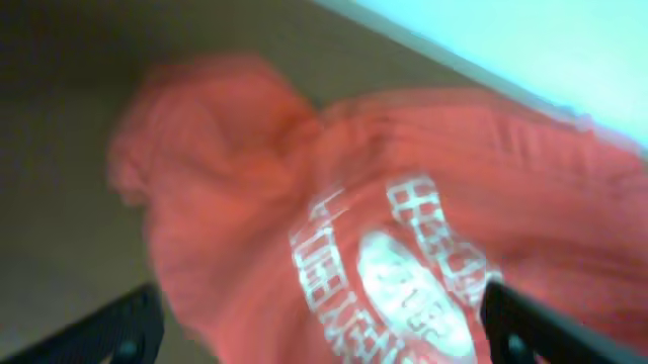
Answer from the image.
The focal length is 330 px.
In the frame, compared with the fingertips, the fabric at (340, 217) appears higher.
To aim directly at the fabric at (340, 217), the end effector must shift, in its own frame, down.
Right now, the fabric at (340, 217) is 210 mm from the gripper tips.
